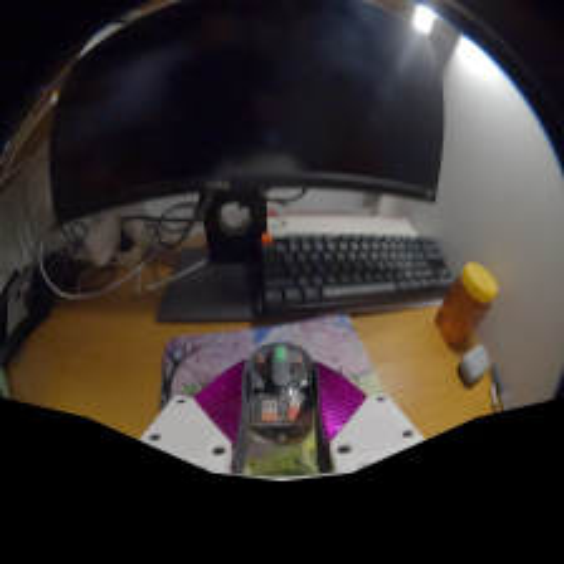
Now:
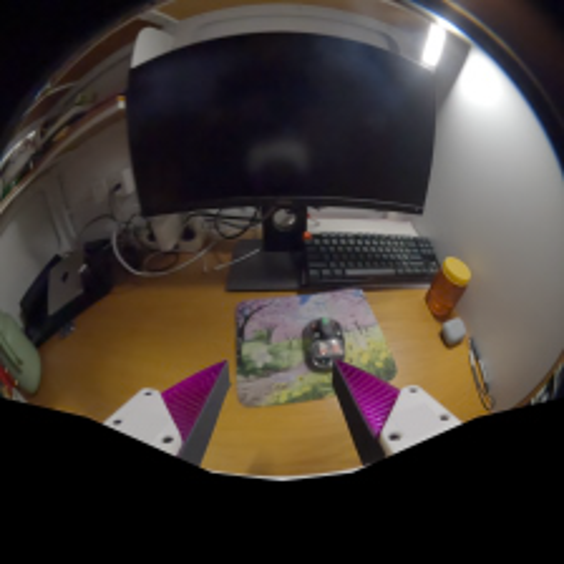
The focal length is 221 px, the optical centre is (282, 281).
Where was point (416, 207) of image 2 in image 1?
[428, 192]
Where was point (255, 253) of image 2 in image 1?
[199, 266]
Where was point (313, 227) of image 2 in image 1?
[277, 228]
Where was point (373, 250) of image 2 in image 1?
[364, 257]
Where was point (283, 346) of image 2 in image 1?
hidden
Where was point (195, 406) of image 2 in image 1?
on the gripper
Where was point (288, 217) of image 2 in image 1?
[239, 214]
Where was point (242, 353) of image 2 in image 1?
hidden
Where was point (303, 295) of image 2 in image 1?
[259, 329]
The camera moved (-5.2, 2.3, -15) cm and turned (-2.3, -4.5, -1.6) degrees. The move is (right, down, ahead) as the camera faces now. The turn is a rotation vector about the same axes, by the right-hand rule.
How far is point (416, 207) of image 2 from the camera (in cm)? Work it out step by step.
Same point in image 1: (428, 192)
Lens distortion: too large to triangulate
Estimated depth ≈ 35.5 cm
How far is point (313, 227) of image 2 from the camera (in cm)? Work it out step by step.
Same point in image 1: (277, 228)
Lens distortion: small
Without the rotation = (277, 228) rotated by (2.3, 4.5, 1.6) degrees = (296, 219)
Disparity in x = 296 − 313 = -17 px
Pixels from centre = 296 − 282 = 14 px
Depth = (focal length × move right − pixels from centre × move ahead) ÷ disparity = (221 × (-5.2) − 14 × (-15)) ÷ (-17) = (-1149.2 − (-210)) ÷ (-17) = -939.2 ÷ (-17) = 55.2 cm
